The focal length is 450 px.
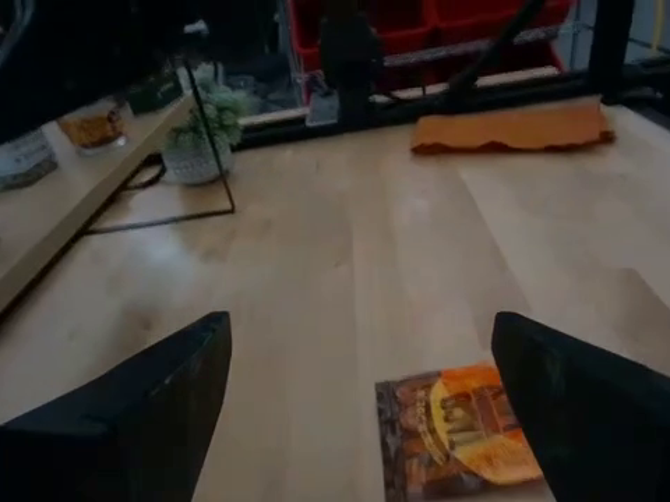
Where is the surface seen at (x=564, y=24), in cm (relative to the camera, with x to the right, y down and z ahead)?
(98.2, -97.1, 194.9)

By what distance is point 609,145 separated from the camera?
1.735ft

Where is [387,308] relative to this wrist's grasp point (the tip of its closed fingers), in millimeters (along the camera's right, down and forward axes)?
(33, 26, 248)

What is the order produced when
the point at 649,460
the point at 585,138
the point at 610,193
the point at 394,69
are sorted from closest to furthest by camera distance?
the point at 649,460 → the point at 610,193 → the point at 585,138 → the point at 394,69

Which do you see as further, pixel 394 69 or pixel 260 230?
pixel 394 69

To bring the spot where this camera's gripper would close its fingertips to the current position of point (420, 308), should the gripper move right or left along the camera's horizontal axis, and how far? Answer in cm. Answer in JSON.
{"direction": "right", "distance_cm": 5.9}

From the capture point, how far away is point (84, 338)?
386 millimetres

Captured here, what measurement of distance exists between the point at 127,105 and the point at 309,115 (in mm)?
359

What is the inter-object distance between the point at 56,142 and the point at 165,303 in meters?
0.164

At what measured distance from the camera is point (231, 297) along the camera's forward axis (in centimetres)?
40.0

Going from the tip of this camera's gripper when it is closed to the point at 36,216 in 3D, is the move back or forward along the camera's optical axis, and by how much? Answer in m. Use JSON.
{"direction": "forward", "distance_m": 0.140}

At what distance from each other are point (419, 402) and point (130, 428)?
239 mm

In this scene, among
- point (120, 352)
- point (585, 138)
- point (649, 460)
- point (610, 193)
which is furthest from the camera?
point (585, 138)

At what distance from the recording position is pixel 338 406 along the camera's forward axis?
28.6cm

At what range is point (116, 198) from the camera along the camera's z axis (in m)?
0.645

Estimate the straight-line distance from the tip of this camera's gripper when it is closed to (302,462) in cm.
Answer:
18.2

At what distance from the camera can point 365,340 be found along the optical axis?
0.331 metres

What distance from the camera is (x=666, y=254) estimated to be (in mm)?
357

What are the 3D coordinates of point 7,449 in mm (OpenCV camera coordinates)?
(-30, 18, 40)

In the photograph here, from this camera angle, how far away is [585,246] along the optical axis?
38.2 cm

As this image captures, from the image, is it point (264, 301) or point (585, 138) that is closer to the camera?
point (264, 301)

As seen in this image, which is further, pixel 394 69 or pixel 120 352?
pixel 394 69

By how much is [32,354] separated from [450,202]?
1.372 ft

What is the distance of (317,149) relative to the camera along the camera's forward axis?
2.213 ft

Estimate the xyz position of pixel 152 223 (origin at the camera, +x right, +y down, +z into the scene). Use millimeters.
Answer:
(-225, -34, 552)

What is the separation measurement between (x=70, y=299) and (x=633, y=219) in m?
0.534

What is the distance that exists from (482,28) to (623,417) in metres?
2.151
